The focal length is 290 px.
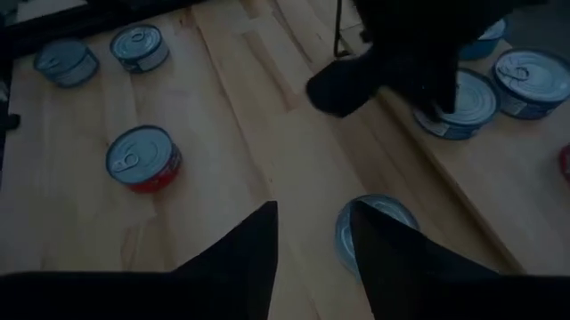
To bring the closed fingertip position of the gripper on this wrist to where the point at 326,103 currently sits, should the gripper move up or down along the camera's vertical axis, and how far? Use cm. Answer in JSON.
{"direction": "up", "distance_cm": 6.4}

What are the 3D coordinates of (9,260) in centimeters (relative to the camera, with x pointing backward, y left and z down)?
(-34.1, 33.0, 11.8)

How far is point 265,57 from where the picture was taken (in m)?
0.48

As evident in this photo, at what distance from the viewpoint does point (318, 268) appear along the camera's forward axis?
31.3 centimetres

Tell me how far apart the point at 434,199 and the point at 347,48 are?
245mm

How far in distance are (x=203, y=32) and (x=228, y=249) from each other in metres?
0.55

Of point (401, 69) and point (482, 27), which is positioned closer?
point (482, 27)

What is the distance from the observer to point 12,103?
1.542ft

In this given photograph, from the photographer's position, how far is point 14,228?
0.36 m

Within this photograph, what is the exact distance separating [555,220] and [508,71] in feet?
0.57

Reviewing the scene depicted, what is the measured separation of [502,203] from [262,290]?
12.53 inches

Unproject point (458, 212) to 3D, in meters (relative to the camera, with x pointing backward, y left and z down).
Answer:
(-0.331, -0.198, 0.060)

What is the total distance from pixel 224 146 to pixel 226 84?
0.380 ft

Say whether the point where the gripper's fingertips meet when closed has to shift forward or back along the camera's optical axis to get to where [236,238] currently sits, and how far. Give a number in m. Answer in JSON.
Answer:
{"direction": "back", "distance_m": 0.038}

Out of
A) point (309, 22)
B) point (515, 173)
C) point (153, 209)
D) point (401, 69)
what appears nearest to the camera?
point (401, 69)

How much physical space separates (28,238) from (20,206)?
5.2 centimetres

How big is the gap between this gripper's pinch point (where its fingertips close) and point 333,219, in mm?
239

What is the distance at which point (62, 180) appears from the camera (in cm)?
39.0

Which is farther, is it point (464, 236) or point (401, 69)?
point (464, 236)

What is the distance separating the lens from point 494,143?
0.33 metres

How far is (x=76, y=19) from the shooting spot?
0.54 meters

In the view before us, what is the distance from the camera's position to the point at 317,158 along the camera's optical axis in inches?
14.94

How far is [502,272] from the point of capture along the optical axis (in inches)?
11.67

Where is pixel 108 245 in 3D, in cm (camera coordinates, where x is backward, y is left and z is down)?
(-34.2, 21.2, 10.1)

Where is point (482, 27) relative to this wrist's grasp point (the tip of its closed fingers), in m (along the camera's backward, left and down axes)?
(-0.072, -0.113, -0.104)

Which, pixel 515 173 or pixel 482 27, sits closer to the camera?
pixel 482 27

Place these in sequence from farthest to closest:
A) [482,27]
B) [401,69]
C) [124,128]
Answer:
[124,128] > [401,69] > [482,27]
